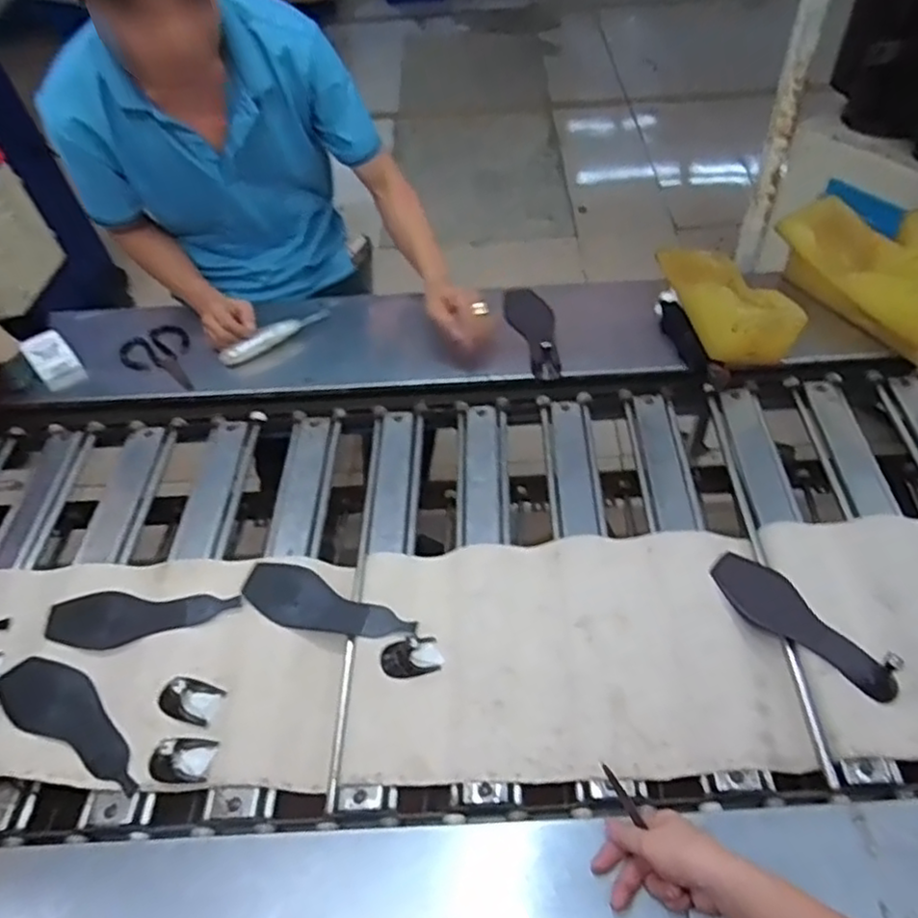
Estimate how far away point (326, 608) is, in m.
0.816
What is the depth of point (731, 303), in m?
1.026
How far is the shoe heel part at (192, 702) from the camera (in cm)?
74.9
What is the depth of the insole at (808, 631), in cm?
77.4
